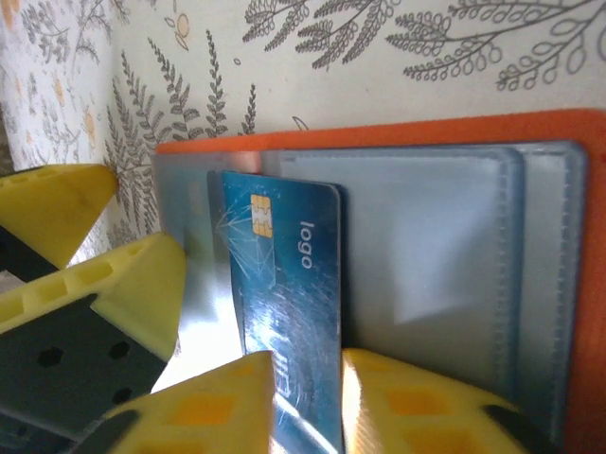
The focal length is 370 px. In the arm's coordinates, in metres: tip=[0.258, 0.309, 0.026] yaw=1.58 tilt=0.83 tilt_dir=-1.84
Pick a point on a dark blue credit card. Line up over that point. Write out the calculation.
Dark blue credit card: at (285, 274)
Going straight down, the gripper lands at: (323, 359)
Offset right in the image ≈ -0.014 m
Offset up in the image ≈ 0.020 m
Image right, in the arm's axes = (cos(yaw), sin(yaw)) = (cos(1.58), sin(1.58)) = (-0.009, 1.000)
Image up, in the arm's axes = (-sin(yaw), cos(yaw)) = (-1.000, -0.009)
Move = offset right * image right + offset up * image up = -0.014 * (-0.009, 1.000) + 0.020 * (-1.000, -0.009) = (-0.020, -0.014) m
New position = tip + move = (0.258, 0.309) + (-0.020, -0.014) = (0.238, 0.295) m
Distance to move = sqrt((-0.020)^2 + (-0.014)^2) = 0.024 m
Lined up already (within 0.02 m)? 0.024 >= 0.02, so no
